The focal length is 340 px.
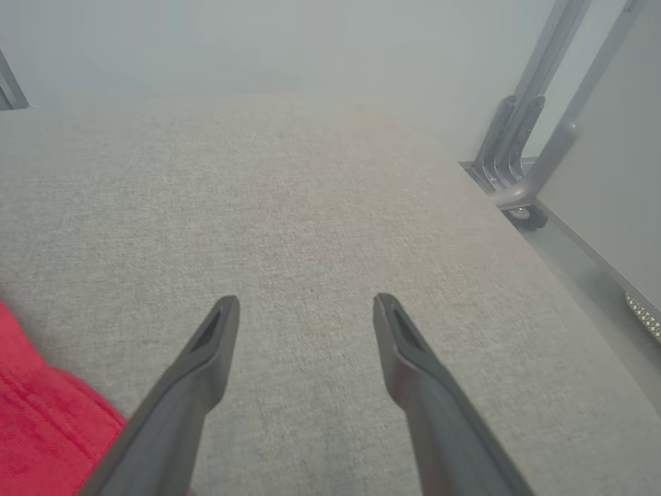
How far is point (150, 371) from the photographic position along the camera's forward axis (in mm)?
140

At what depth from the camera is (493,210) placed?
26.7 cm

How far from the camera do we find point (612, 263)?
62.0cm

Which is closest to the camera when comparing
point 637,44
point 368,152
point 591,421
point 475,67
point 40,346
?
point 40,346

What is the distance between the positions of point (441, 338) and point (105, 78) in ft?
2.18

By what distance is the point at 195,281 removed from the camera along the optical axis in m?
0.18

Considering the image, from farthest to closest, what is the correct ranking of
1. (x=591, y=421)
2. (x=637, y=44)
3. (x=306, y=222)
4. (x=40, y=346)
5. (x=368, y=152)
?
(x=637, y=44), (x=368, y=152), (x=306, y=222), (x=591, y=421), (x=40, y=346)

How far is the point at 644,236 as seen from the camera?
562 millimetres

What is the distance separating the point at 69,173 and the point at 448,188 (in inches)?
11.06

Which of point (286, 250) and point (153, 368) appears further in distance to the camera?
point (286, 250)

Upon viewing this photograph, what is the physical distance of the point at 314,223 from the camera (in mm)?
222

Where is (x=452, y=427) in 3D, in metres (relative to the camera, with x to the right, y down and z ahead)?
(0.023, 0.034, 0.064)

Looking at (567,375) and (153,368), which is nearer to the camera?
(153,368)

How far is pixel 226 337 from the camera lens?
0.09m

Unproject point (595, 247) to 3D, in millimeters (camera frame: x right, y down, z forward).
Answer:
(481, 0, 648)

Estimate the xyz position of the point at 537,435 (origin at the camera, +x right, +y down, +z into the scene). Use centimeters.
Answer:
(9.3, 8.4, 15.1)

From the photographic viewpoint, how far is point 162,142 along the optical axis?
0.890 feet

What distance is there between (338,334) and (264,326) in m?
0.04

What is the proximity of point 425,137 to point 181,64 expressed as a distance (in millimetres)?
460

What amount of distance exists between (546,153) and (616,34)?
0.685 feet

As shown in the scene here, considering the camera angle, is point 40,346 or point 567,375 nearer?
point 40,346

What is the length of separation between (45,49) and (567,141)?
90.3cm

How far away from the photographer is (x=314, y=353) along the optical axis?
16.0 centimetres
